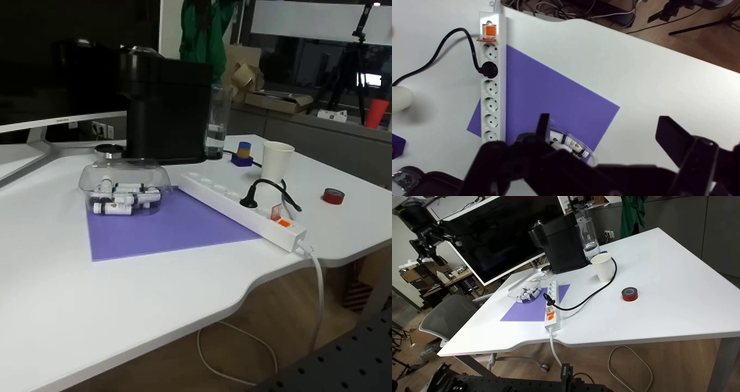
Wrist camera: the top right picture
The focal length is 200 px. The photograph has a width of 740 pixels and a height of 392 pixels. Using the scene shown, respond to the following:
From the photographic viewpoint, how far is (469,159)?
1.854ft

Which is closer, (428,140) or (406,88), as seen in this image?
(406,88)

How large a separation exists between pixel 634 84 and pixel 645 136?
0.462 feet

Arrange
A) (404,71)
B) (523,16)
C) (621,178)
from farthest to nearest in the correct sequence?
1. (404,71)
2. (523,16)
3. (621,178)

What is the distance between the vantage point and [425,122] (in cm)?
54.9

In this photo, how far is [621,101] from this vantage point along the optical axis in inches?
19.81

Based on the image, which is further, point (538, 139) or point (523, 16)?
point (523, 16)

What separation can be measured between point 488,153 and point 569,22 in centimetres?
42.8

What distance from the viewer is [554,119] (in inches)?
20.63

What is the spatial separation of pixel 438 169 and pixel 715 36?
146.8 centimetres

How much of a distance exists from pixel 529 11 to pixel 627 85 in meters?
0.910

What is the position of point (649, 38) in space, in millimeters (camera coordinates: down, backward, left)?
(-358, -1170, -485)

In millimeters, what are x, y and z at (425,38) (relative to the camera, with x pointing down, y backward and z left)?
(-151, -499, 354)

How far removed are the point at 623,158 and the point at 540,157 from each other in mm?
486

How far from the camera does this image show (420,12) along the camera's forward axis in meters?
0.487

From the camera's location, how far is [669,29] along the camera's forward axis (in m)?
1.156

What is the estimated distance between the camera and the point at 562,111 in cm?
51.8

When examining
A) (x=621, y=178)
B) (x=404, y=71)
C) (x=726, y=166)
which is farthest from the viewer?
(x=404, y=71)

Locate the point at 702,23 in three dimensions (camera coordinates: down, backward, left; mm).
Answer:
(-430, -1139, -774)

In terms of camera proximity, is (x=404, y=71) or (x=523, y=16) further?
(x=404, y=71)

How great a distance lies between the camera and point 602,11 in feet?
3.684

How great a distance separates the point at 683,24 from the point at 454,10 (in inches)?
46.04

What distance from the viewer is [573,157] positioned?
3.69 inches
